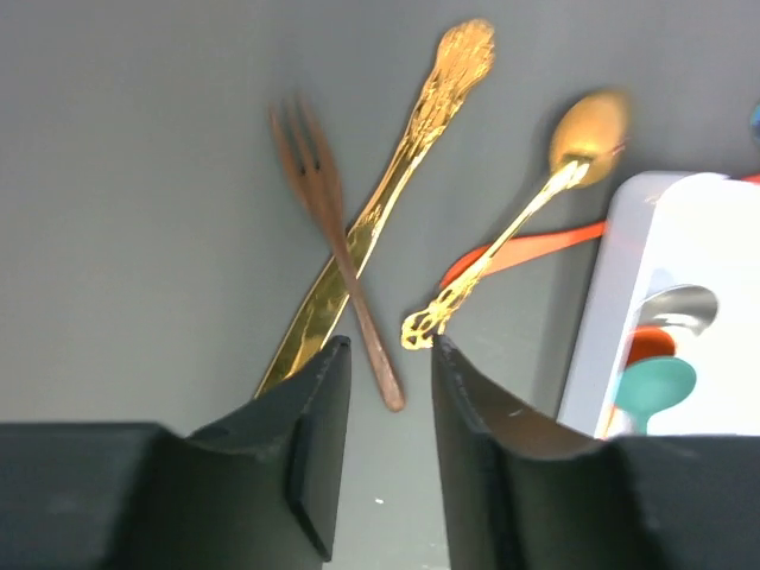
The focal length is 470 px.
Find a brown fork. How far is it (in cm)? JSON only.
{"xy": [312, 175], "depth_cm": 22.0}
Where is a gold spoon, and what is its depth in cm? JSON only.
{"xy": [587, 141], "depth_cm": 21.8}
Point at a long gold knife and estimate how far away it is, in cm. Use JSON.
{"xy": [466, 48], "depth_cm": 20.9}
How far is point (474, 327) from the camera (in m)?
0.247
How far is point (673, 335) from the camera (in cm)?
22.4
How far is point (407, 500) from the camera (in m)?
0.270
